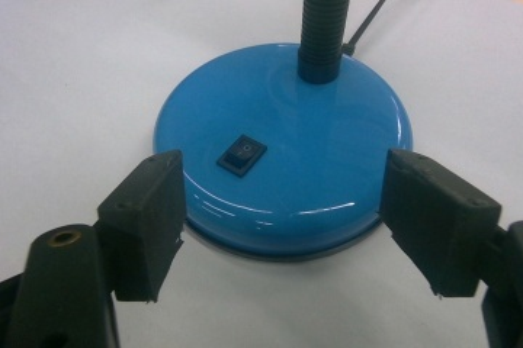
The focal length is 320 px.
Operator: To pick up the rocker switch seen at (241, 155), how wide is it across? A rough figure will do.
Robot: About 2 centimeters
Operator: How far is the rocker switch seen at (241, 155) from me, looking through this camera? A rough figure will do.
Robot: About 15 centimeters
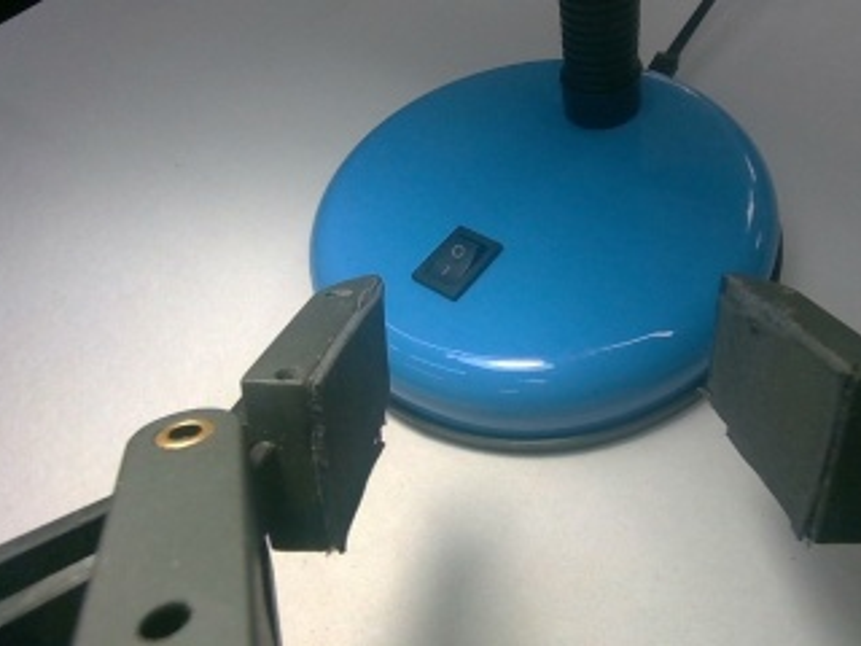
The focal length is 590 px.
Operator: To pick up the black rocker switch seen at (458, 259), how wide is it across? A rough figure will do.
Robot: About 2 centimeters
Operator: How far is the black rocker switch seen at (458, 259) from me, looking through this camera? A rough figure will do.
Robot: About 16 centimeters
